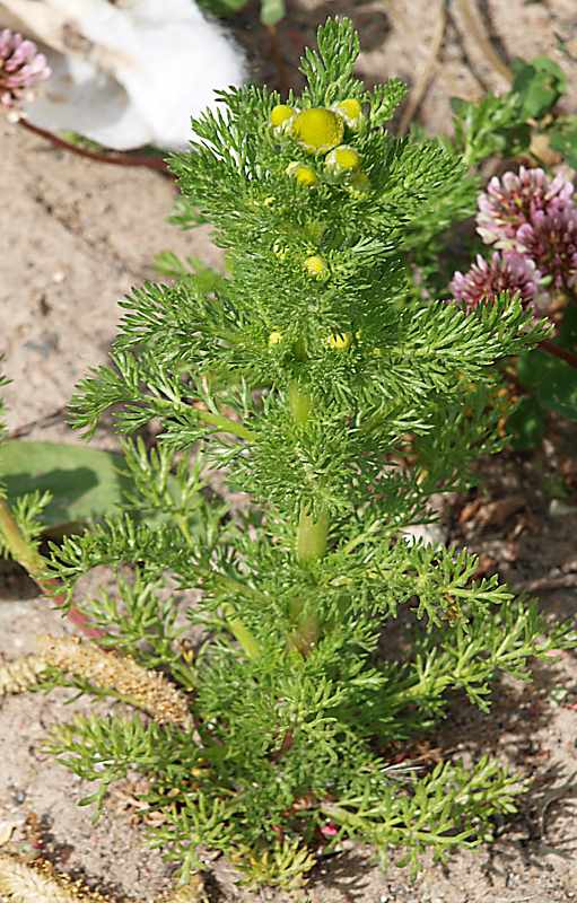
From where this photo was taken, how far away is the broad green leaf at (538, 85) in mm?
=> Around 472 mm
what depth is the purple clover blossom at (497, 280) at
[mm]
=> Around 402 mm
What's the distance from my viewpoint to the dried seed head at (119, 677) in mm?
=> Around 387 mm
